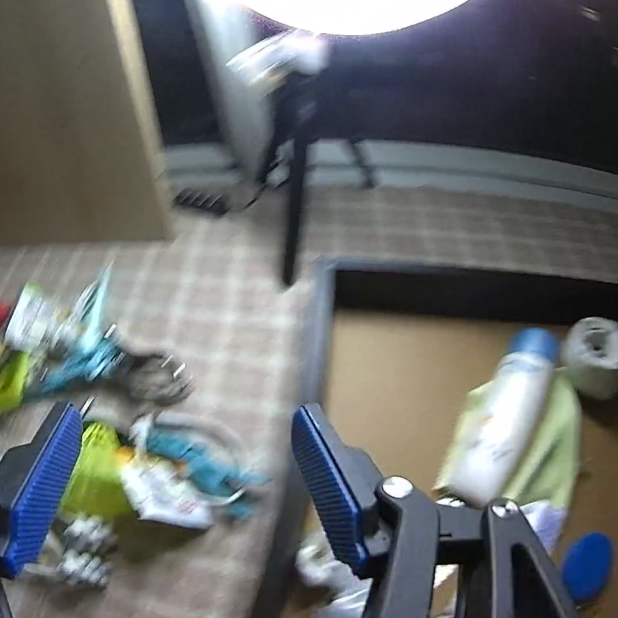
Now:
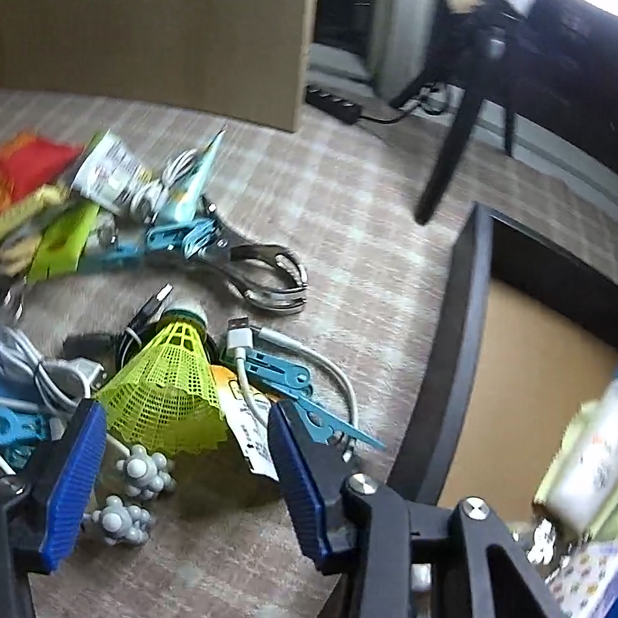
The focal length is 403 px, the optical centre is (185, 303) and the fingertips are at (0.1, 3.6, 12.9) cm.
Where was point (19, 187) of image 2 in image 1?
out of view
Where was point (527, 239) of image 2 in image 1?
[361, 273]
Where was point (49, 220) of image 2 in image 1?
out of view
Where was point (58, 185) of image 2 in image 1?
out of view
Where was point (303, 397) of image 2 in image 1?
[195, 460]
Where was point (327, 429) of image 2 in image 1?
[216, 478]
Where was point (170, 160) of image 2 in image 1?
[77, 298]
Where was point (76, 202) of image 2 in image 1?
[10, 354]
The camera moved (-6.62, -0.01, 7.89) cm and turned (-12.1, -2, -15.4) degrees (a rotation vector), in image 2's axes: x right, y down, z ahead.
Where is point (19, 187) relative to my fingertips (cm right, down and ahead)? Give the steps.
Match in image 1: out of view, so can't triangulate
Depth by eye ≈ 27.6 cm
Right of the camera ≈ -12.4 cm
Down from the camera ≈ -8.7 cm
Offset = (right, down, depth) - fingertips = (-12.4, -8.7, 27.6) - (0.1, 3.6, 12.9) = (-12.5, -12.3, 14.7) cm
Between the fingers? no
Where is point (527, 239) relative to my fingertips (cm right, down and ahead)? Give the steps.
Match in image 1: (361, 273)
Lens distortion: too large to triangulate
Depth by eye ≈ 19.5 cm
Right of the camera ≈ 23.1 cm
Down from the camera ≈ -4.3 cm
Offset = (right, down, depth) - fingertips = (23.1, -4.3, 19.5) - (0.1, 3.6, 12.9) = (23.0, -7.9, 6.6) cm
Between the fingers? no
